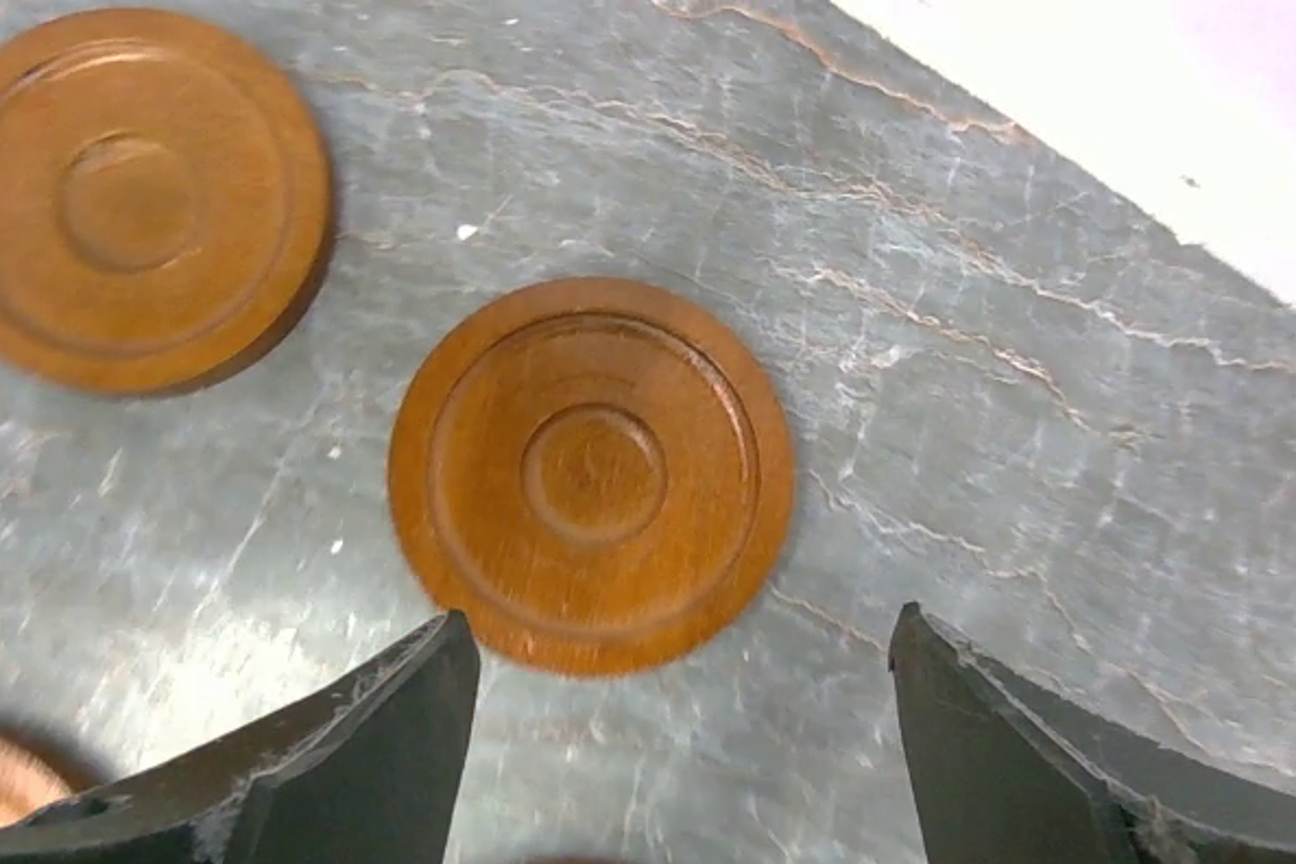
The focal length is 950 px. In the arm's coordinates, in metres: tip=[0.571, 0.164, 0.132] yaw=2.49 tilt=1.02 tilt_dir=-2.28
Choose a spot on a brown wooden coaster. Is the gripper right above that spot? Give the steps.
Brown wooden coaster: pixel (123, 180)
Where the gripper would land: (650, 641)
Gap right in the picture ~ -0.148 m
Gap up in the picture ~ 0.126 m
Picture right, in the arm's axes = (cos(yaw), sin(yaw)) = (cos(2.49), sin(2.49)) = (-0.795, 0.606)
Picture up, in the arm's axes = (-sin(yaw), cos(yaw)) = (-0.606, -0.795)
Move = gap right * picture right + gap up * picture up = -0.148 * (-0.795, 0.606) + 0.126 * (-0.606, -0.795) = (0.041, -0.190) m
Goal = tip + move = (0.571, 0.164) + (0.041, -0.190) = (0.612, -0.026) m
Distance to move = sqrt(0.041**2 + (-0.190)**2) = 0.194 m
Lined up (within 0.02 m)? 0.194 >= 0.02, so no
